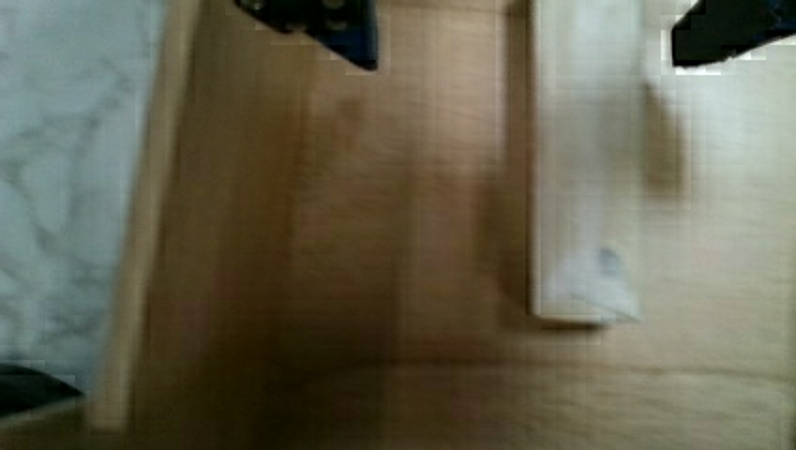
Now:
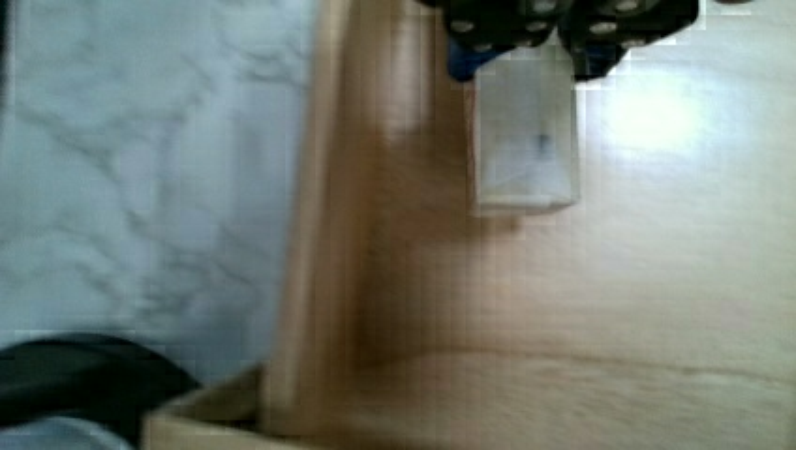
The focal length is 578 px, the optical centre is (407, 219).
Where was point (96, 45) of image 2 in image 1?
[12, 53]
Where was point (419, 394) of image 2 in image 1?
[340, 419]
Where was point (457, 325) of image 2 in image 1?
[382, 337]
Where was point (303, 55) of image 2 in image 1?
hidden
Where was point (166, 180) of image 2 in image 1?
[77, 191]
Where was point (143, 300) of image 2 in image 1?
[48, 323]
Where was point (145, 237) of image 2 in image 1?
[54, 253]
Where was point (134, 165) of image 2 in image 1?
[44, 176]
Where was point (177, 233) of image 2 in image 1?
[87, 248]
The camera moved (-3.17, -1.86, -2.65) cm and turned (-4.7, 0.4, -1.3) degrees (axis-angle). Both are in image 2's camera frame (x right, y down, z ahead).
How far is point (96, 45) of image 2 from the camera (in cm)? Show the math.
Same point in image 1: (12, 53)
Lens distortion: small
With the camera's turn undone = (12, 53) rotated by (4.7, -0.4, 1.3) degrees = (-1, -10)
Parallax in x = -1 - 96 = -97 px
Pixels from centre = -1 - 407 = -408 px
Depth = (focal length × move right - pixels from centre × move ahead) / parallax = (578 × (-3.17) - (-408) × (-2.65)) / (-97) = (-1832.26 - 1081.2) / (-97) = -2913.46 / (-97) = 30.0 cm
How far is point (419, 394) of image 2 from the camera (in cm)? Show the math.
Same point in image 1: (340, 419)
Lens distortion: small
With the camera's turn undone = (340, 419) rotated by (4.7, -0.4, 1.3) degrees = (334, 366)
Parallax in x = 334 - 419 = -85 px
Pixels from centre = 334 - 407 = -73 px
Depth = (focal length × move right - pixels from centre × move ahead) / parallax = (578 × (-3.17) - (-73) × (-2.65)) / (-85) = (-1832.26 - 193.45) / (-85) = -2025.71 / (-85) = 23.8 cm
